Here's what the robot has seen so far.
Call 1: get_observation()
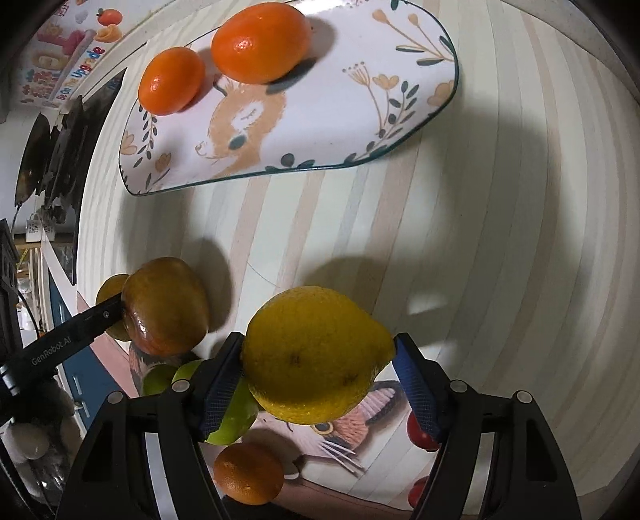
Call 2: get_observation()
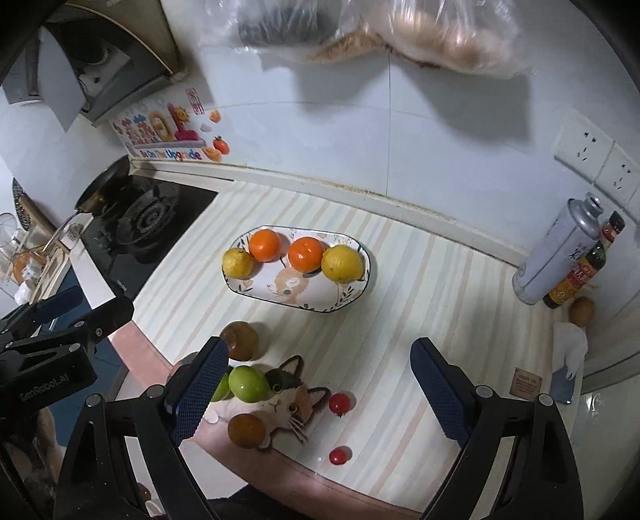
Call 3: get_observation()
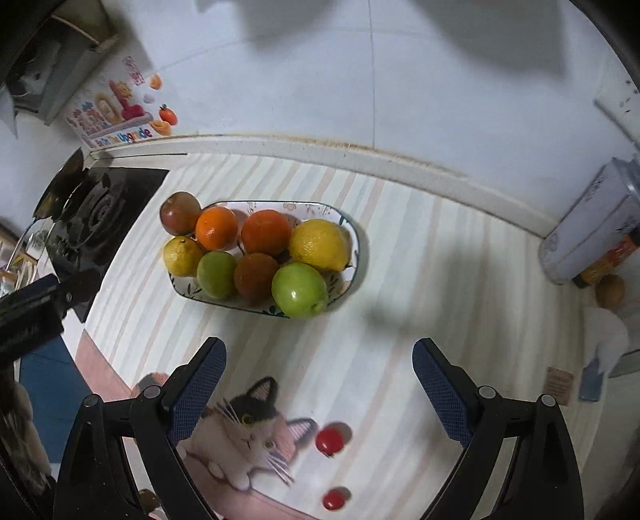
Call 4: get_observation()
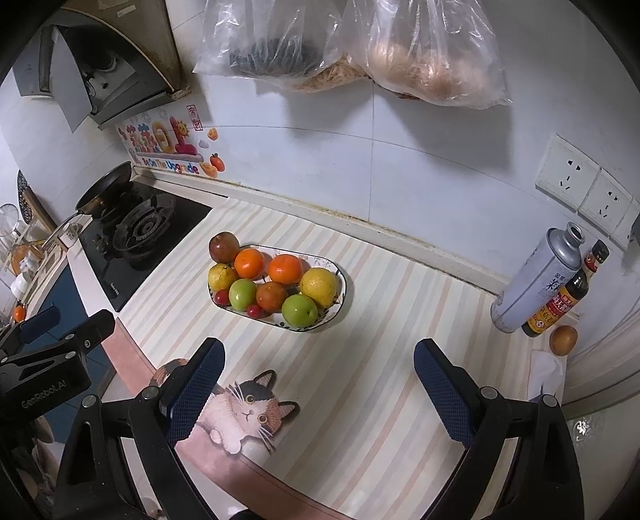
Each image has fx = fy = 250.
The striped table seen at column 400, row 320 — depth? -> 41.7 cm
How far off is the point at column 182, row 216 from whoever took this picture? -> 65.6 cm
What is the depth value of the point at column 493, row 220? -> 32.7 cm
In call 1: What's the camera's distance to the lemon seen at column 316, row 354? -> 8.1 cm
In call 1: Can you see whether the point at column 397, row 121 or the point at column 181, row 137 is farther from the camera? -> the point at column 181, row 137
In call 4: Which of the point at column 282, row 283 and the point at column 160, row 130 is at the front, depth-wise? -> the point at column 282, row 283
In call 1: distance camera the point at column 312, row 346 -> 8.2 cm
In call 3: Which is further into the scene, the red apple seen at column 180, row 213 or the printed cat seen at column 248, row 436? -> the red apple
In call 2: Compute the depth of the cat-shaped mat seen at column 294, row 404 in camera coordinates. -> 33.6 cm
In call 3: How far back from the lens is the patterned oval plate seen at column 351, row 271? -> 28.0 cm
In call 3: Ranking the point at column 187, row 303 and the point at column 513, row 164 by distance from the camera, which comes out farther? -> the point at column 187, row 303
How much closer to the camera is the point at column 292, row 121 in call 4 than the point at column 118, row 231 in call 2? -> 16.7 cm
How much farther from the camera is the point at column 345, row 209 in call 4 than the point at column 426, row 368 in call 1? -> 42.9 cm
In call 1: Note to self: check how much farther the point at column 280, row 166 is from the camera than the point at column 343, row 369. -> 3.0 cm
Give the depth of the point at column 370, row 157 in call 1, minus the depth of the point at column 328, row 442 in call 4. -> -21.4 cm
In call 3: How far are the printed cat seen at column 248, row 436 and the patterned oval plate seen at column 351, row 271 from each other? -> 23.6 cm
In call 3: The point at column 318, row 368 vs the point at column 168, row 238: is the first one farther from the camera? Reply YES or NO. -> NO
